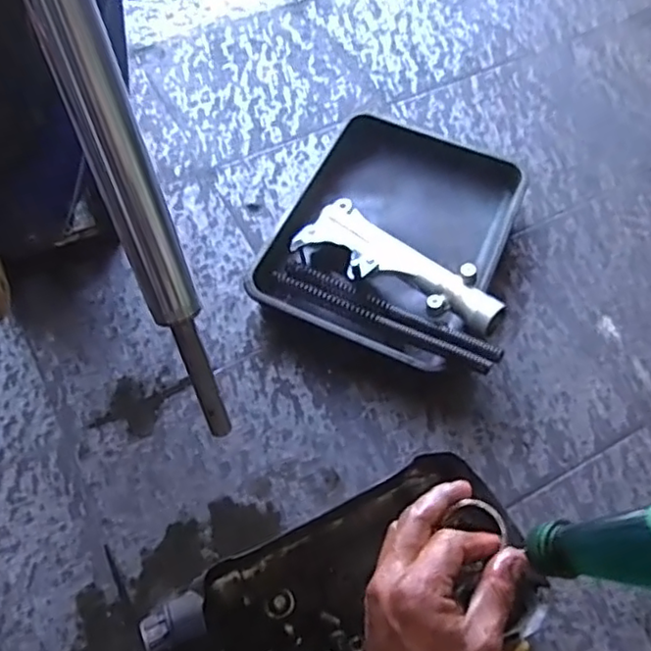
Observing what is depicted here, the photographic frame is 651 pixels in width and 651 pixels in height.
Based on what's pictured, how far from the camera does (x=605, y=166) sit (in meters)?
0.95

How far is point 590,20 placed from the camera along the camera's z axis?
3.703ft

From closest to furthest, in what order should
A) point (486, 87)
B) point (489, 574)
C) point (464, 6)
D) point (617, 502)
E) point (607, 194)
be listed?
point (489, 574) < point (617, 502) < point (607, 194) < point (486, 87) < point (464, 6)

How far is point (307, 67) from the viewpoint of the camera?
3.428ft

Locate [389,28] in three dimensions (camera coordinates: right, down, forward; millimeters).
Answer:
(109, -505, 1102)

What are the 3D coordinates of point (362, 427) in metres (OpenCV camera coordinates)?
(0.042, 0.116, 0.736)

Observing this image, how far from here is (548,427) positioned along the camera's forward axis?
2.452ft

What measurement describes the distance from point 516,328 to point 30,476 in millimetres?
586

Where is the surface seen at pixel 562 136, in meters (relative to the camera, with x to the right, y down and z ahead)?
(0.359, -0.286, 0.983)

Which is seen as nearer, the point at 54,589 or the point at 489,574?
the point at 489,574

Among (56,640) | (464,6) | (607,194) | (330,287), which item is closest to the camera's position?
(56,640)

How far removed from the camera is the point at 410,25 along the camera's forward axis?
1107mm

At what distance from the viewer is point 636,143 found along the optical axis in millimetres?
975

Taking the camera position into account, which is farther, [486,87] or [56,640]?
[486,87]

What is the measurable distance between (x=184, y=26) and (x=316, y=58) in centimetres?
23.0

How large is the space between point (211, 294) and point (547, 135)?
22.31 inches

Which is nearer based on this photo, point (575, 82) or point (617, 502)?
point (617, 502)

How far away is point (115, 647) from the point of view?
24.18 inches

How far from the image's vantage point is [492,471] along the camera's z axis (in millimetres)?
718

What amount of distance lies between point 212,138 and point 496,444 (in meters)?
0.59

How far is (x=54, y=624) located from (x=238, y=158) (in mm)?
630

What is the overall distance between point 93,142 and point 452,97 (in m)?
0.85

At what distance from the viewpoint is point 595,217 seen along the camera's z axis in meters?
0.90
